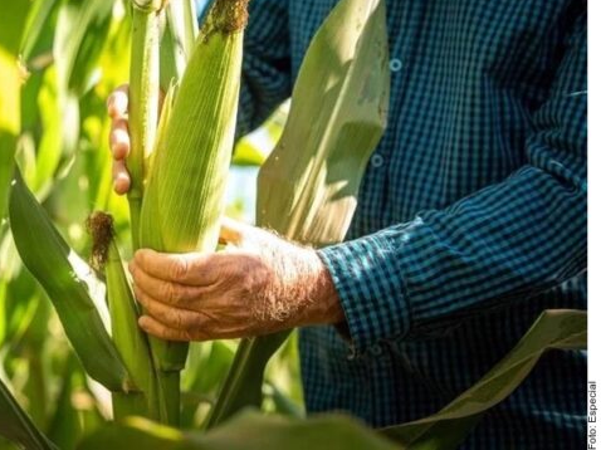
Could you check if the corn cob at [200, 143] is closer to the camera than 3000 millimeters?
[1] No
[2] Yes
[2]

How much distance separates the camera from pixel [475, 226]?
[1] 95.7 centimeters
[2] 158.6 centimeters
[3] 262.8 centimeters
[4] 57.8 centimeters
[2]

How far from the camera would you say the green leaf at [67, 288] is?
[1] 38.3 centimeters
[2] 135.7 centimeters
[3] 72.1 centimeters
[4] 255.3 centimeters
[2]

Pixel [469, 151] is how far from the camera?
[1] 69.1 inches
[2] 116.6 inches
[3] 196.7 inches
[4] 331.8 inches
[1]

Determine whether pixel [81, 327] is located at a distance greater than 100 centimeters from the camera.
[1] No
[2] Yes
[2]

